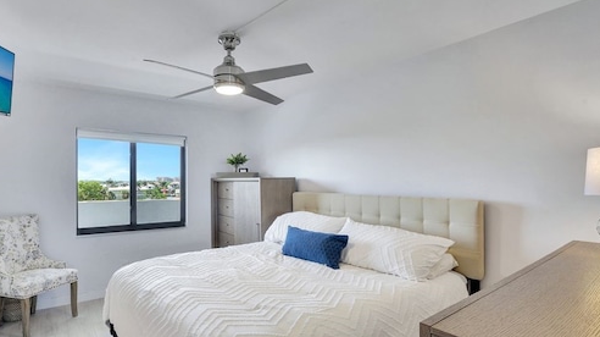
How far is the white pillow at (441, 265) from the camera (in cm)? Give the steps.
Edges: (427, 277), (455, 258)
Physical size ~ 25.5 cm
Apparent size = sqrt((455 - 427)**2 + (277 - 258)**2) = 34 px
Focal length ~ 310 px
Depth = focal length * physical size / apparent size = 310 * 25.5 / 34 = 232.5 cm
